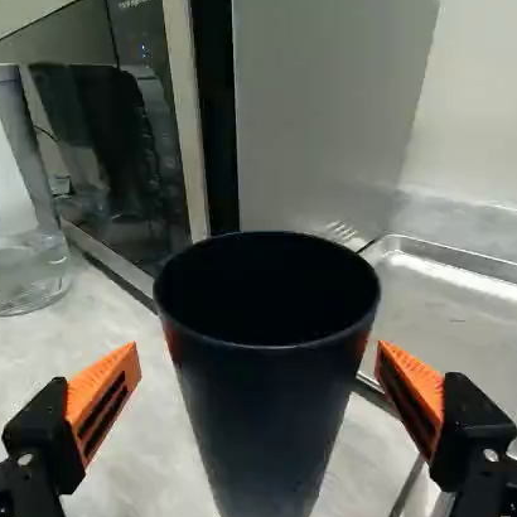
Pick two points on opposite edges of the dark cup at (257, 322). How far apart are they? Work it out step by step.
True span ≈ 12.7 cm
Opposite edges: (208, 476), (286, 233)
Span in pixels = √((286 - 208)² + (476 - 233)²) = 255 px
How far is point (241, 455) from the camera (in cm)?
11.9
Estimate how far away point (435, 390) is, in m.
0.131
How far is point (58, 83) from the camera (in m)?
0.286
